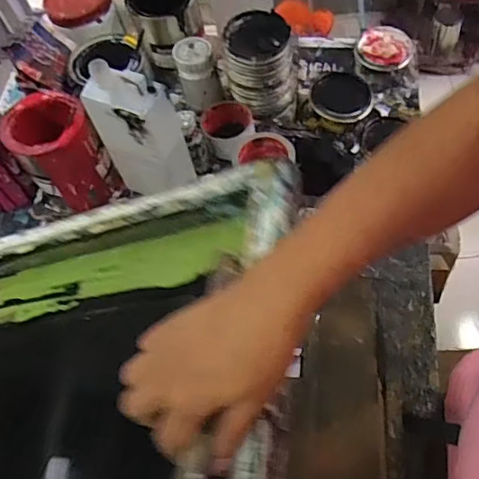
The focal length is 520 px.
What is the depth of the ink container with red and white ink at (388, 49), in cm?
95.5
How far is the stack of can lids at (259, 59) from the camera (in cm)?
82.8
